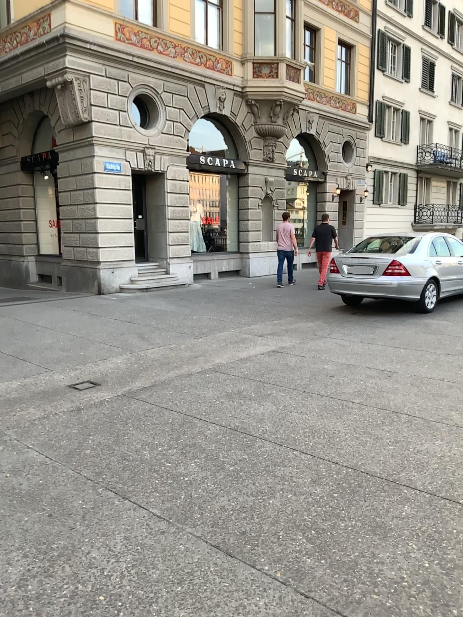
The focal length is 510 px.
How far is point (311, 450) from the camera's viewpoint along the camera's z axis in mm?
3426

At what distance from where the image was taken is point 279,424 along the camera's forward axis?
12.8ft

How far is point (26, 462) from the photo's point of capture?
335 centimetres

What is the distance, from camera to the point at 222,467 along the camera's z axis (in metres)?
3.20

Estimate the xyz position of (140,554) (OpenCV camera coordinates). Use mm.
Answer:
(-424, 1136, 2359)

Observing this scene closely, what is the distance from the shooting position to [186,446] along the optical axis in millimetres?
3539

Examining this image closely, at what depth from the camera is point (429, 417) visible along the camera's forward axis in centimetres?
394

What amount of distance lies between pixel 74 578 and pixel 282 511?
106 cm

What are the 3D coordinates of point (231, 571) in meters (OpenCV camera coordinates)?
(0.00, 1.15, 2.23)

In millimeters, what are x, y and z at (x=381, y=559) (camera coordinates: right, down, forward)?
(661, 1125, 2291)

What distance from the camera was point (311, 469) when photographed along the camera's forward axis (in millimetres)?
3150

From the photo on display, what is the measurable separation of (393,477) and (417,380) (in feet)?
6.53

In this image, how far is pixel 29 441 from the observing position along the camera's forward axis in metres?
3.68

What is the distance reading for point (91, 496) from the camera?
9.48 feet

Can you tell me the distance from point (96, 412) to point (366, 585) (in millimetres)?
2697
